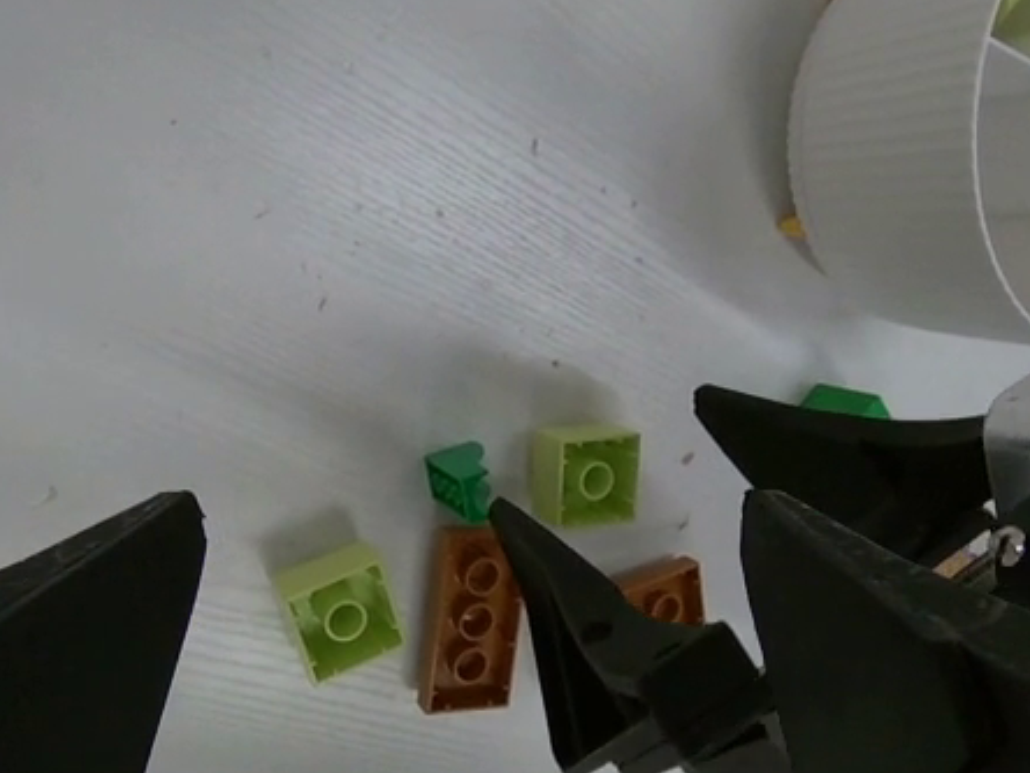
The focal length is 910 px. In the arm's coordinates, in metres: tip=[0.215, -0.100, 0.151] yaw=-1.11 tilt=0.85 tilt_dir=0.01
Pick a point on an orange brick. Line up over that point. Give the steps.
Orange brick: at (472, 632)
Where the gripper would land: (276, 403)
Gap right in the image ≈ 0.062 m
Gap up in the image ≈ -0.082 m
Image right, in the arm's axes = (cos(yaw), sin(yaw)) = (cos(-1.11), sin(-1.11)) = (0.445, -0.896)
Image up, in the arm's axes = (-sin(yaw), cos(yaw)) = (0.896, 0.445)
Move = gap right × image right + gap up × image up = 0.062 × (0.445, -0.896) + (-0.082) × (0.896, 0.445) = (-0.046, -0.092) m
Target = tip + move = (0.215, -0.100) + (-0.046, -0.092) = (0.169, -0.192) m
Distance to move = √((-0.046)² + (-0.092)²) = 0.103 m
Already lined up (within 0.02 m)? 0.103 ≥ 0.02, so no
